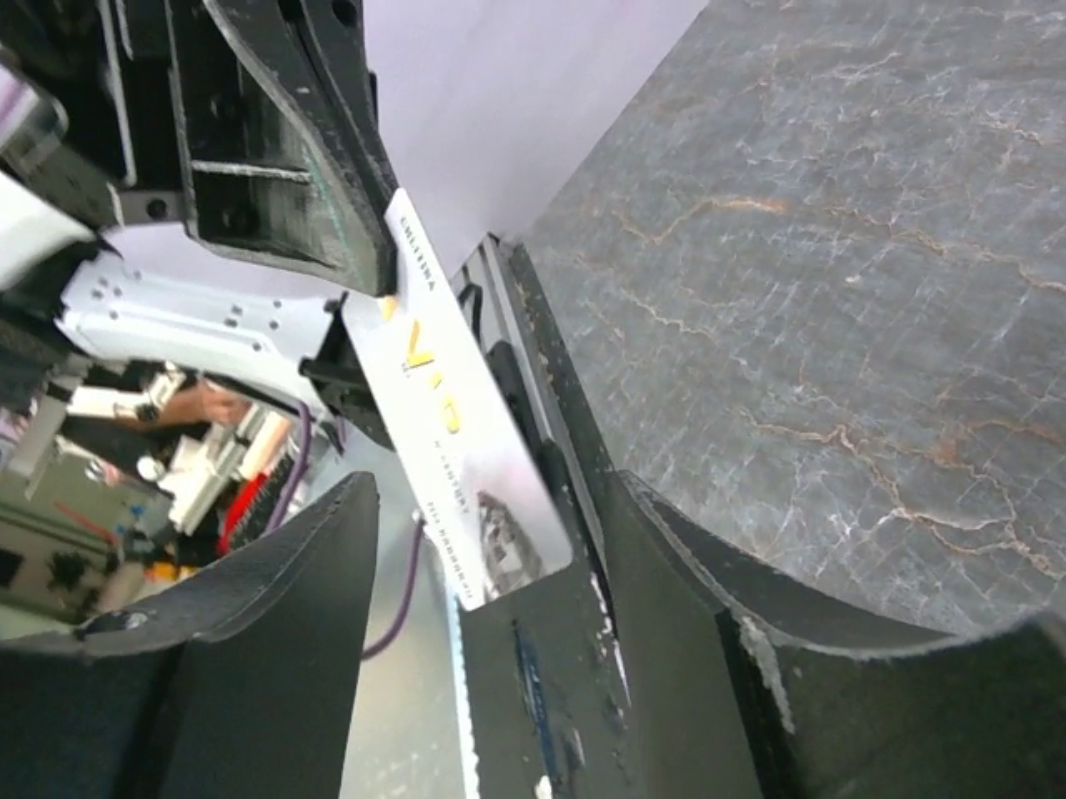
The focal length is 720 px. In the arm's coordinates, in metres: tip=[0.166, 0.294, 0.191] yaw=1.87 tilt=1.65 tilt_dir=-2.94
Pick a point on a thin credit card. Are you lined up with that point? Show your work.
Thin credit card: at (497, 533)
Where the gripper would land, going straight down: (490, 484)
Gap right in the picture ≈ -0.005 m
Gap up in the picture ≈ -0.007 m
Picture right, in the arm's axes = (cos(yaw), sin(yaw)) = (cos(1.87), sin(1.87)) = (-0.295, 0.956)
Picture up, in the arm's axes = (-sin(yaw), cos(yaw)) = (-0.956, -0.295)
Move = gap right · picture right + gap up · picture up = -0.005 · (-0.295, 0.956) + (-0.007) · (-0.956, -0.295) = (0.008, -0.003) m
New position = tip + move = (0.166, 0.294) + (0.008, -0.003) = (0.174, 0.291) m
Length of the move = √(0.008² + (-0.003)²) = 0.009 m
Lined up (within 0.02 m)? 0.009 < 0.02, so yes
